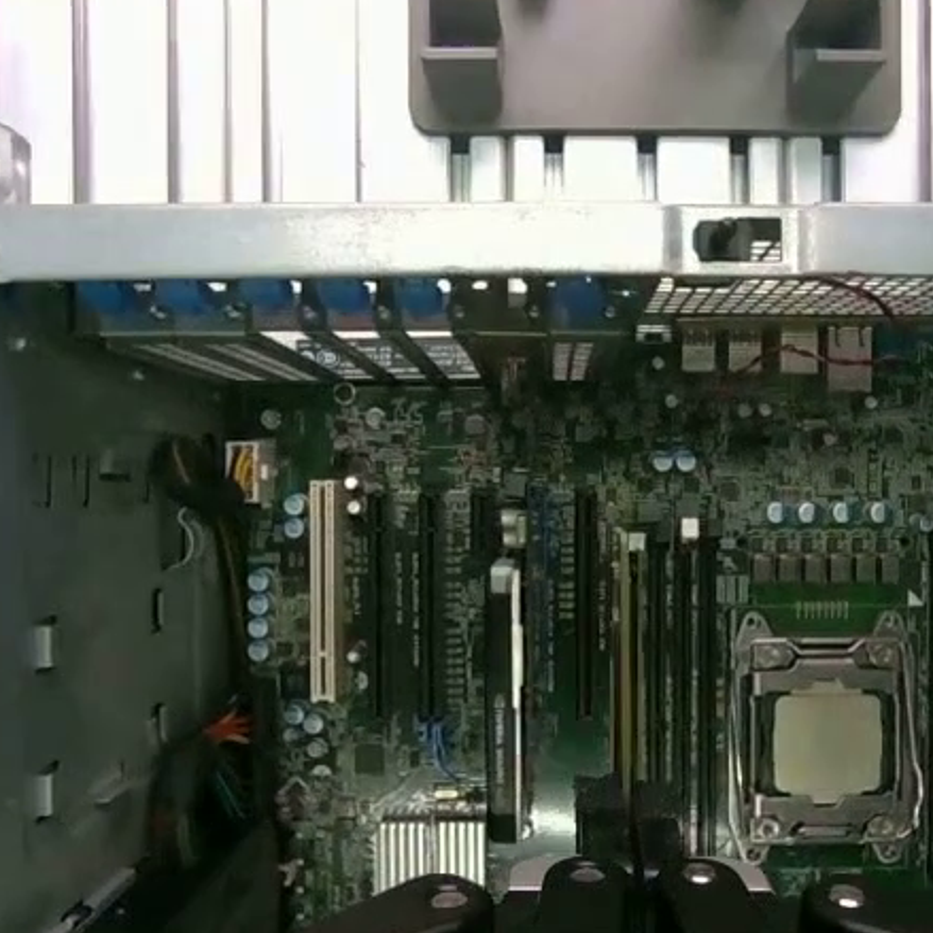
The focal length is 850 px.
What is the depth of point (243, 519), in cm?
33.2
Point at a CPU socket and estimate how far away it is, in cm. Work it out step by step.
Pixel: (823, 706)
Edges: (826, 638), (826, 842)
Size in pixels = 842 - 638 = 204 px
Real size ≈ 8.2 cm
Distance from the camera = focal length × real size / size in pixels = 850 × 8.2 / 204 = 34.2 cm
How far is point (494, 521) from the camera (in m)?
0.332
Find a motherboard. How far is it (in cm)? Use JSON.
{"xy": [668, 579], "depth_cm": 33.7}
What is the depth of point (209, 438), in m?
0.318
